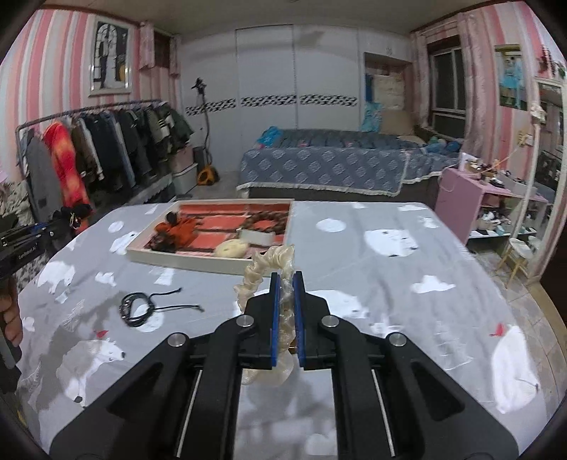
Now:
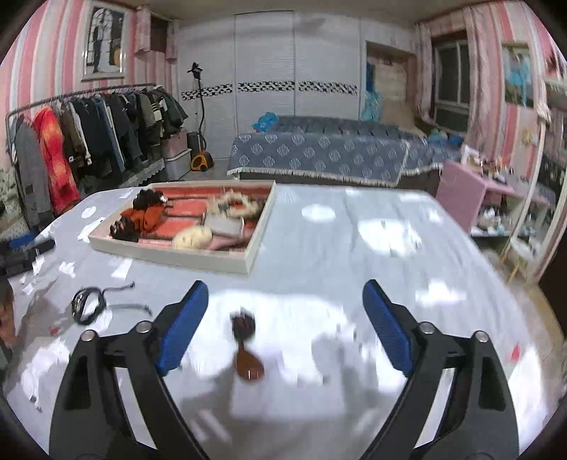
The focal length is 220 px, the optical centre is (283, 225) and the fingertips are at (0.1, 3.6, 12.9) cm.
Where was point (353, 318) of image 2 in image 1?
[365, 305]
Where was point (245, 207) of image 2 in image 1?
[271, 222]
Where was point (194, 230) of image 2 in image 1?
[233, 243]
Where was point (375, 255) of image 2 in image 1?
[380, 257]
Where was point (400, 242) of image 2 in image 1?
[400, 247]
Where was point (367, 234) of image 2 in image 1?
[372, 241]
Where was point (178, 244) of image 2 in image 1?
[219, 254]
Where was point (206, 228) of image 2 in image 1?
[242, 241]
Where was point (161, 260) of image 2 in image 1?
[203, 268]
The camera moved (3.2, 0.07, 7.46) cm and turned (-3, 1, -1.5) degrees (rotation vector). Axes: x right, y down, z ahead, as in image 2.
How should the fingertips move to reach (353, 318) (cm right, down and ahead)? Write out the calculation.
In image 1: (365, 305)
Lens distortion: noticeable, but triangulation still works here
With the camera's turn undone = (365, 305) rotated by (3, -1, 1.5) degrees = (357, 294)
Disparity in y = 294 - 318 = -24 px
Pixels from centre = 294 - 225 = 69 px
Depth = (focal length * move down - pixels from centre * move ahead) / disparity = (220 * 0.07 - 69 * 7.46) / (-24) = (15.4 - 514.74) / (-24) = -499.34 / (-24) = 20.8 cm
Right of the camera ~ 7.4 cm
Down from the camera ~ 9.9 cm
From the fingertips = (right, down, depth) - fingertips = (7.4, 9.9, 20.8) - (0.1, 3.6, 12.9) = (7.3, 6.3, 7.9) cm
Is that point where the fingertips would close? no
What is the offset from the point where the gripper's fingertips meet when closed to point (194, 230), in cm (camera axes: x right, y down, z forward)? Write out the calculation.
In image 1: (233, 243)
Lens distortion: too large to triangulate
Depth by eye ~ 27.6 cm
Right of the camera ~ -11.8 cm
Down from the camera ~ 0.7 cm
From the fingertips = (right, down, depth) - fingertips = (-11.8, 0.7, 27.6) - (0.1, 3.6, 12.9) = (-11.9, -2.9, 14.7) cm
Is that point where the fingertips would close? no
